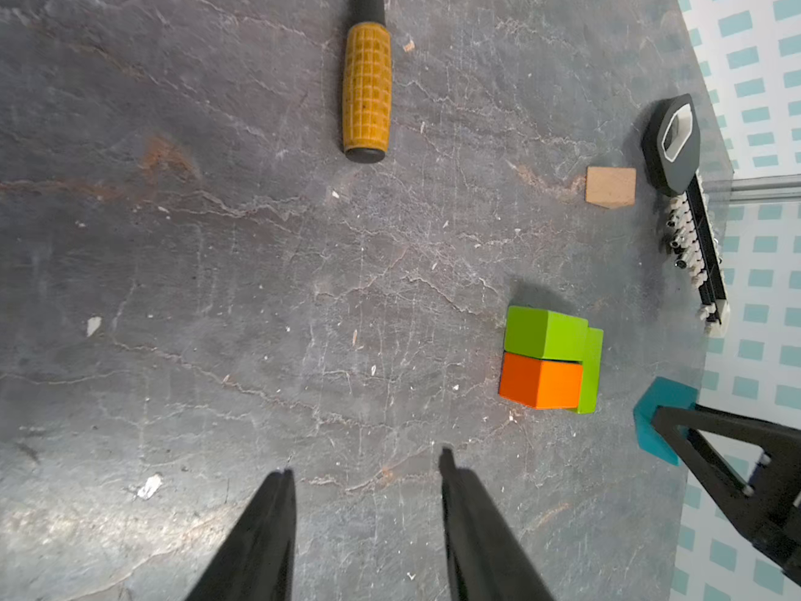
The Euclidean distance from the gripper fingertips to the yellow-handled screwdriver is 6.6 in.
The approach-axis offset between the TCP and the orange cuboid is 5.6 in.
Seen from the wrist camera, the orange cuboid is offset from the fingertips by 4.5 in right.
